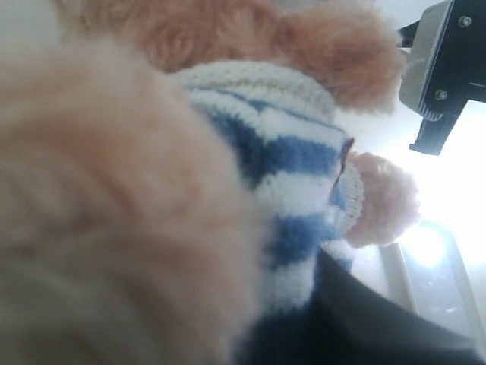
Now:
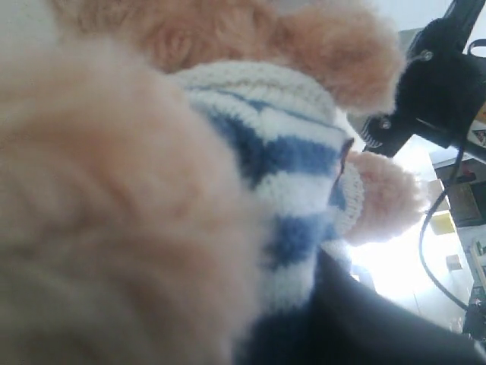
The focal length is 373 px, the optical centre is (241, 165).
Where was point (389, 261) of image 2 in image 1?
[474, 217]
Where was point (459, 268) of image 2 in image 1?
out of view
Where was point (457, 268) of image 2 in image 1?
out of view
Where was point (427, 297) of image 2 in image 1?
out of view
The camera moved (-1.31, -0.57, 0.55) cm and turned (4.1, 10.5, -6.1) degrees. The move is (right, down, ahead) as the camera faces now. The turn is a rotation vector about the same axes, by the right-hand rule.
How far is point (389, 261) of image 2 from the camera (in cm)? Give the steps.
In image 1: (474, 217)
Lens distortion: small
With the camera's turn undone = (474, 217) rotated by (-4.1, -10.5, 6.1) degrees = (383, 258)
Shift in x = 383 - 389 = -6 px, too small to triangulate
Depth ≈ 74.4 cm
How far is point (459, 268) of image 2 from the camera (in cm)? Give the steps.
In image 1: out of view, so can't triangulate
Depth ≈ 144.4 cm
